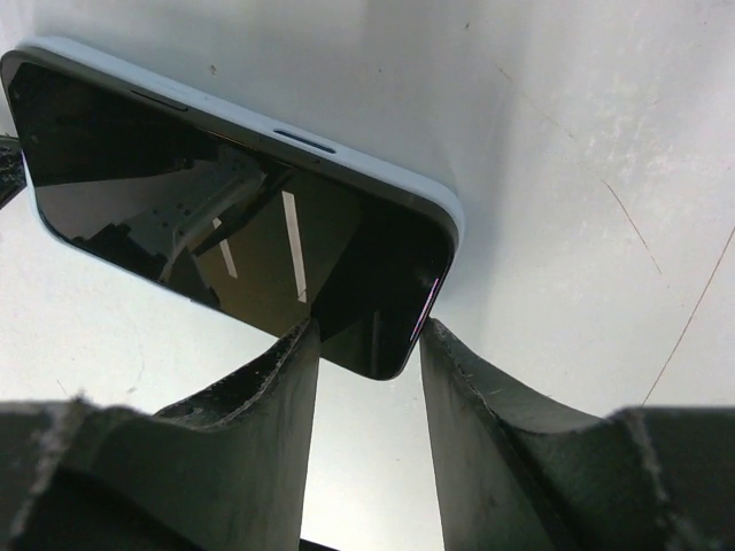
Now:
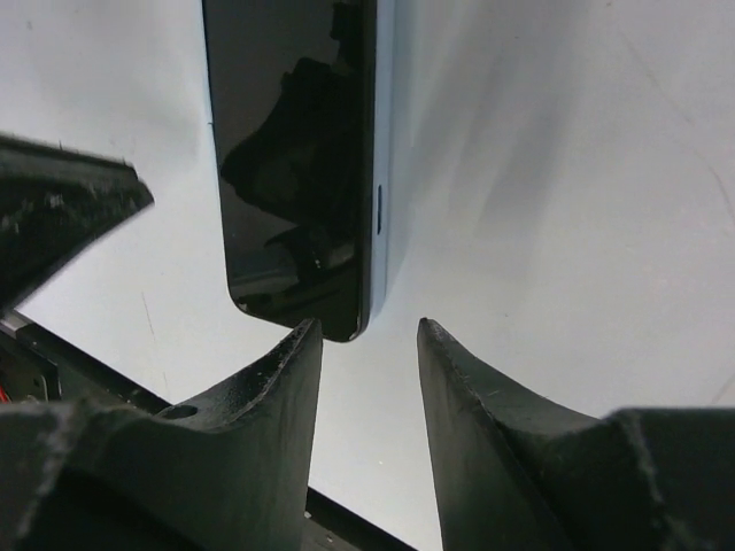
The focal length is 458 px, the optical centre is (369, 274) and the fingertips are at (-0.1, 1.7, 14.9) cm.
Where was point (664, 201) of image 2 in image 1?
[565, 217]
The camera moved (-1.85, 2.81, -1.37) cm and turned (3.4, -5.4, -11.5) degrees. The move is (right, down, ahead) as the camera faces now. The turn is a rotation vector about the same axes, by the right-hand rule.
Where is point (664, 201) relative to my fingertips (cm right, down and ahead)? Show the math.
In image 1: (565, 217)
Lens distortion: small
Corrected for the turn = (565, 217) rotated by (-3.4, 5.4, 11.5) degrees = (623, 289)
Disparity in y = 289 - 201 = 88 px
Pixels from centre = 289 - 274 = 15 px
Depth = (focal length * move down - pixels from centre * move ahead) / disparity = (458 * 2.81 - 15 * (-1.37)) / 88 = (1286.98 - (-20.55)) / 88 = 1307.53 / 88 = 14.9 cm
Right of the camera = (x - centre x) * depth / focal length = (664 - 369) * 14.9 / 458 = 9.6 cm
Down from the camera = (y - centre y) * depth / focal length = (201 - 274) * 14.9 / 458 = -2.4 cm
Offset = (right, down, depth) - fingertips = (9.6, -2.4, 14.9) - (-0.1, 1.7, 14.9) = (9.7, -4.1, 0.0) cm
Would the fingertips close on that exact spot? no
